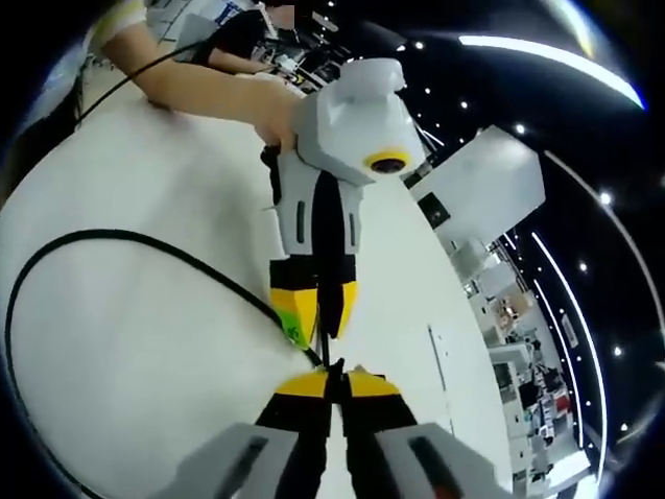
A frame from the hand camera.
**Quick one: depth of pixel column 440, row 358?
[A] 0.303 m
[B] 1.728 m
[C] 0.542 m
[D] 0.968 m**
[A]

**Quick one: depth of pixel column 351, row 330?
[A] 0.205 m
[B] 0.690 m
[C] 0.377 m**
[A]

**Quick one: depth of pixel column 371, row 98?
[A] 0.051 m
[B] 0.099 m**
[B]

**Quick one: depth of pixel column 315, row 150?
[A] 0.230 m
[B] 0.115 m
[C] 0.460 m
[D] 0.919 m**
[B]

